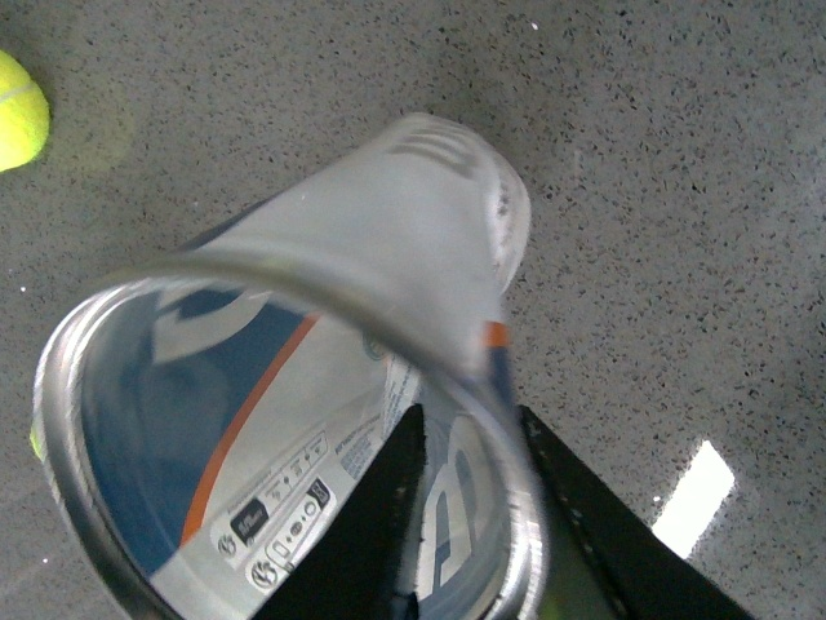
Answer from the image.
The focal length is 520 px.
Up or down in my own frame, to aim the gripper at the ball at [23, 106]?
The gripper should go up.
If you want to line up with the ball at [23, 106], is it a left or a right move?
It's left for the ball at [23, 106].
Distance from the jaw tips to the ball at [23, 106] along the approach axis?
Something like 21.6 cm.
